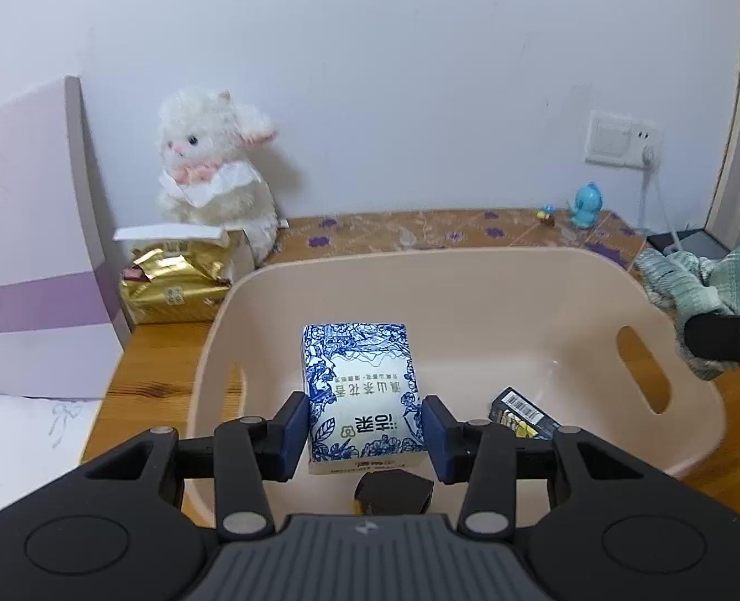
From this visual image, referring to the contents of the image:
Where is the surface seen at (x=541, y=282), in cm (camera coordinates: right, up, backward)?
(14.1, 1.5, -32.0)

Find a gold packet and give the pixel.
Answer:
(173, 280)

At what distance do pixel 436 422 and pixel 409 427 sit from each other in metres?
0.029

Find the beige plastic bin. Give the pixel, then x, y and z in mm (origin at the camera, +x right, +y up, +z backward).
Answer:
(560, 275), at (157, 21, -316)

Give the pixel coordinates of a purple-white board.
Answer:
(6, 253)

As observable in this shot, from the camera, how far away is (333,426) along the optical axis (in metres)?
0.147

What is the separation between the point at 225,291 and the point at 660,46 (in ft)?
2.534

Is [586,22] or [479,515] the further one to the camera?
[586,22]

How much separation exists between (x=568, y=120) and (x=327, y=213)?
0.415 metres

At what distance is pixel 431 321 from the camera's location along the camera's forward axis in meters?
0.332

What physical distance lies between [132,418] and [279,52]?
0.472 m

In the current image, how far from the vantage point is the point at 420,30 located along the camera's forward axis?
1.530ft

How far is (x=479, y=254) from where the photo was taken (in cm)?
30.3

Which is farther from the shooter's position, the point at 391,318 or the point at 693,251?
the point at 693,251

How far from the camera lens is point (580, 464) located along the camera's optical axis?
2.97 inches

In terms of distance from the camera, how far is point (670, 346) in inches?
8.87

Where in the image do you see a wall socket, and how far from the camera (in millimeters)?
(623,139), 571 millimeters

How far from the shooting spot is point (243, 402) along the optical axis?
264mm

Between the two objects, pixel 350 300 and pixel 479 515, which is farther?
pixel 350 300

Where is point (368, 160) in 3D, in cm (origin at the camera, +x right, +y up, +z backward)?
(-0.2, 20.4, -57.6)

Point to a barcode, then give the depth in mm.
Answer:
(520,406), 293 mm

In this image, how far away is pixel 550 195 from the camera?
63.5 cm

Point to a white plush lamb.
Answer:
(210, 170)
